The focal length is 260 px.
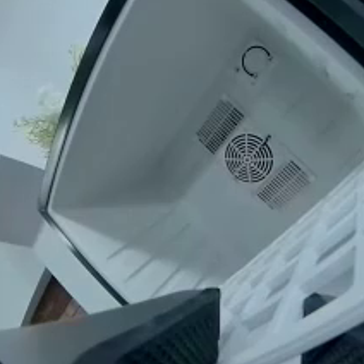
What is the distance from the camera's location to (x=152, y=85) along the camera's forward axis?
0.302 m

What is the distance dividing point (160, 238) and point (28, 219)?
697 millimetres

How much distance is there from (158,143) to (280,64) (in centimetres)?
22.9

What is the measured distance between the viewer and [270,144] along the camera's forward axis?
0.366 metres

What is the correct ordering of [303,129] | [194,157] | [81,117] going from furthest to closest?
[194,157] > [303,129] > [81,117]

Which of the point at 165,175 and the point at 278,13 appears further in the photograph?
the point at 165,175

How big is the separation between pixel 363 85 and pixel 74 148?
29.3 cm

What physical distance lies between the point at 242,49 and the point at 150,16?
0.175 meters

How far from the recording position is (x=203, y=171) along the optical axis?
0.447 m

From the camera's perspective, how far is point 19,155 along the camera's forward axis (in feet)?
2.499

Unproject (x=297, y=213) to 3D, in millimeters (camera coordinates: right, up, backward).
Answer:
(182, -53, -382)

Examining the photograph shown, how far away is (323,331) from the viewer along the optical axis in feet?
0.222

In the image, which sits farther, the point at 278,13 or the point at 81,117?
the point at 81,117

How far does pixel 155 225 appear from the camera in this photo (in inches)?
17.21

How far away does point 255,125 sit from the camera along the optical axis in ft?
1.220

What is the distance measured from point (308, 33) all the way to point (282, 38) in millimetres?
208

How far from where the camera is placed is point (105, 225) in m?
0.395

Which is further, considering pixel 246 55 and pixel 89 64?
pixel 246 55

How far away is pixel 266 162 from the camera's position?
14.79 inches

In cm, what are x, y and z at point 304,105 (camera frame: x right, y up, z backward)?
(16.6, 10.8, -32.1)

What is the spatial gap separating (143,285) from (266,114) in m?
0.302

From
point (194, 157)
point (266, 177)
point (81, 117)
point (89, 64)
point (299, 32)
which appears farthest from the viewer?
point (194, 157)

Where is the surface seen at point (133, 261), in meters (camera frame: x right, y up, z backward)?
(-0.073, -0.114, -0.377)
